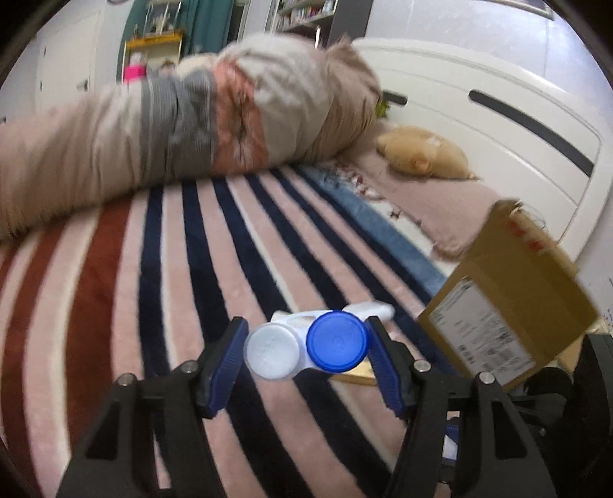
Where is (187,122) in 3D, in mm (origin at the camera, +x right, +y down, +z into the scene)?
(-219, -255, 342)

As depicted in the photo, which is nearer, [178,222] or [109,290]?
[109,290]

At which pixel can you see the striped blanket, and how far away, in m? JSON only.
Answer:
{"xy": [161, 268], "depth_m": 0.262}

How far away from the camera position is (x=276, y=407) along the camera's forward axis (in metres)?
0.172

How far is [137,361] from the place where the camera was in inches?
6.60

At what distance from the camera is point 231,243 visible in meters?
0.323

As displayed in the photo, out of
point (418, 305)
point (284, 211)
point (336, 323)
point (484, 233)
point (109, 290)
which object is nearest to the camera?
point (336, 323)

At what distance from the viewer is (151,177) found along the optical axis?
1.203 ft

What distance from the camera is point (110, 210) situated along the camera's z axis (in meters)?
0.327

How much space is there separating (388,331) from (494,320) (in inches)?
4.88

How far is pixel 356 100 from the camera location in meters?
0.479

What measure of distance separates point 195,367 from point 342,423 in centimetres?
15.7

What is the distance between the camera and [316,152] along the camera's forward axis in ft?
1.890

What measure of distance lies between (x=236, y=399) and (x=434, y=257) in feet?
1.239

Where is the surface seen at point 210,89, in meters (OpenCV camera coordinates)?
(-0.183, -0.329, 0.339)

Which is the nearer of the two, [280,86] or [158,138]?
[158,138]

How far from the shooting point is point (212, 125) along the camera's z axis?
0.377 m

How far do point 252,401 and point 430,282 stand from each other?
30.0cm
